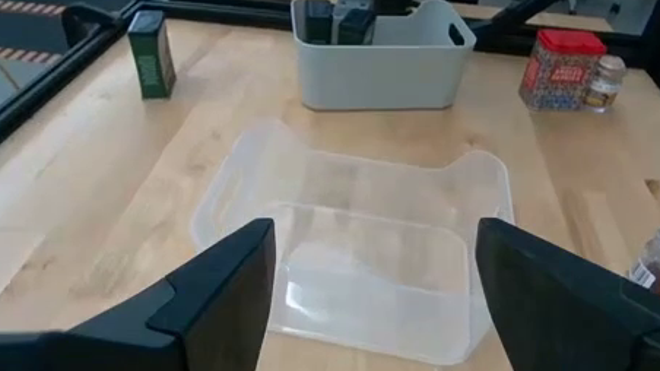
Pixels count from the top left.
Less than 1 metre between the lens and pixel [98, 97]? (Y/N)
Y.
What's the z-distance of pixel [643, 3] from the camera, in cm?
Depth: 81.7 centimetres.
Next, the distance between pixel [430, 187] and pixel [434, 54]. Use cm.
Best guess: 14.8 centimetres.
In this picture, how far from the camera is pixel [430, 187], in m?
Maybe 0.438 metres.
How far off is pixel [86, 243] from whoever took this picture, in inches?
Somewhere near 14.7 inches.
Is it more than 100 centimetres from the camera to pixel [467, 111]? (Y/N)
N.
